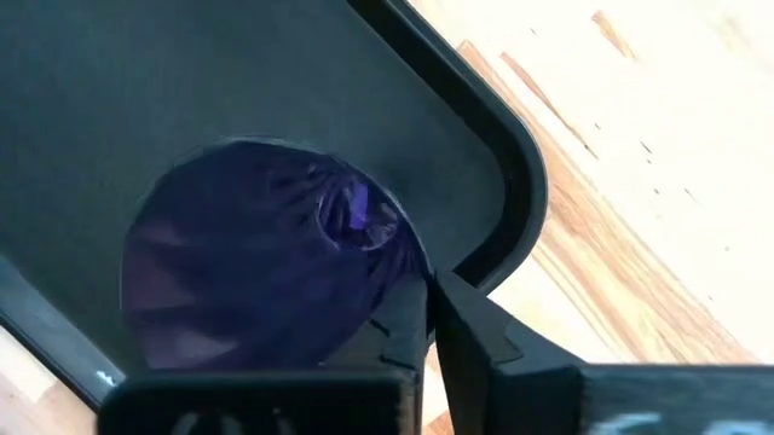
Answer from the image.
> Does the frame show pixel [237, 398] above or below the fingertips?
below
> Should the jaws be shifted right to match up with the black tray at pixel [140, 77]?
nope
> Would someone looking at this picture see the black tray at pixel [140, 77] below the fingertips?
nope
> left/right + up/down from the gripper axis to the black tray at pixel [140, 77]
18.5 centimetres to the left / 5.2 centimetres up
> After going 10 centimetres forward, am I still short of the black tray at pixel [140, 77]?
yep
